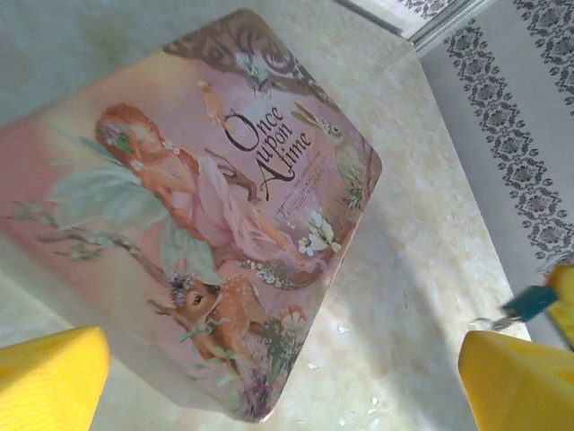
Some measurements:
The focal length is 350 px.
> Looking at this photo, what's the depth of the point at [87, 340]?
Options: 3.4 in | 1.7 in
3.4 in
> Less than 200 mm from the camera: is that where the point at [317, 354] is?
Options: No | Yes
No
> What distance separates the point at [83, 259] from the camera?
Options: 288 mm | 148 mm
148 mm
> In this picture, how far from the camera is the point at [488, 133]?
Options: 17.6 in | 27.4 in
27.4 in
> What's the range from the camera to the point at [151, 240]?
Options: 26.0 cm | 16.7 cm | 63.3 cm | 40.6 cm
16.7 cm
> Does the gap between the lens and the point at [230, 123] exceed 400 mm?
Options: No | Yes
No
